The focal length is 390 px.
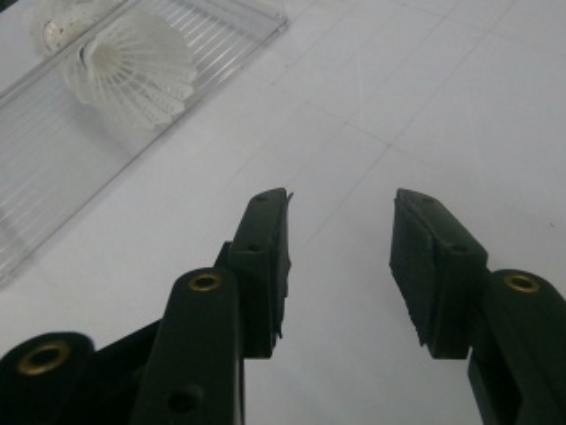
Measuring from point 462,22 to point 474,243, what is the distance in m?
0.21

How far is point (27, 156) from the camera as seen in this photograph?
27.0cm

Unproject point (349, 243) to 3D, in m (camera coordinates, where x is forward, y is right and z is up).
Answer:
(0.184, 0.032, -0.015)

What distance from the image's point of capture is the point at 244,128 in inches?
9.30

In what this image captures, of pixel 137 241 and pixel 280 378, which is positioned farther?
pixel 137 241

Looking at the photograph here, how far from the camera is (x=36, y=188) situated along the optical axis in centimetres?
25.3

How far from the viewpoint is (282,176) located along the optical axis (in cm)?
21.3

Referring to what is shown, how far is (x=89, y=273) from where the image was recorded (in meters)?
0.21

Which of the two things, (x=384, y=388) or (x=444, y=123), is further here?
(x=444, y=123)

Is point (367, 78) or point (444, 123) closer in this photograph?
point (444, 123)

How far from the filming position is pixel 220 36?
0.928ft

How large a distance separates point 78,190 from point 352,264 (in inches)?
6.89

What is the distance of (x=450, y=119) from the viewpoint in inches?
7.99

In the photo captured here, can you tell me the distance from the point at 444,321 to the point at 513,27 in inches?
8.82

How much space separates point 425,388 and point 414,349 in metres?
0.01

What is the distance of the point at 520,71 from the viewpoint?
0.677 feet

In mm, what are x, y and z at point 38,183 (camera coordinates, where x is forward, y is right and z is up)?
(255, -156, 19)
